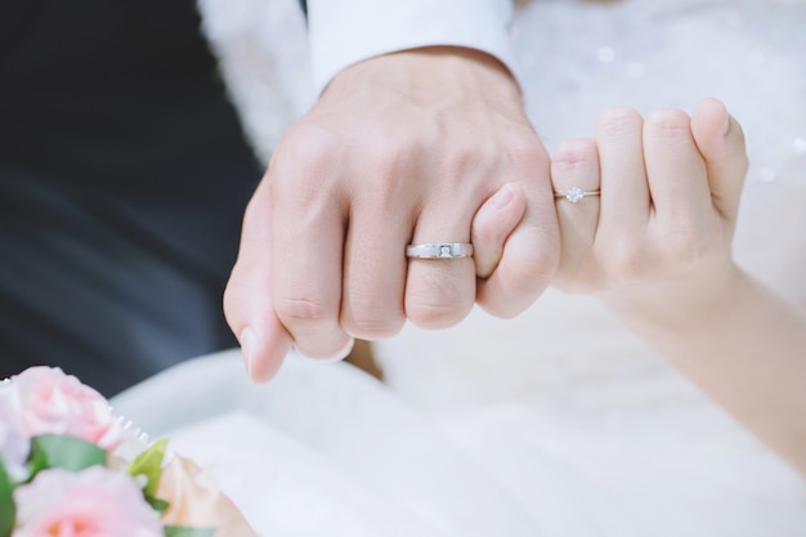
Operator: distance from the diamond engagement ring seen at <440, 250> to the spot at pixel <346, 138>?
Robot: 4.8 cm
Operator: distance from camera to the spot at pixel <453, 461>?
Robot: 47.8 cm
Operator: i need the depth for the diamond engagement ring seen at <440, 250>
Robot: 40.5 cm
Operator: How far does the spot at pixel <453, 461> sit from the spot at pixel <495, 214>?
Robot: 11.1 cm
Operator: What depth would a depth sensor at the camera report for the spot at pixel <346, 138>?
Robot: 42.0 cm
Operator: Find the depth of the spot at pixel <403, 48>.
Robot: 47.9 cm
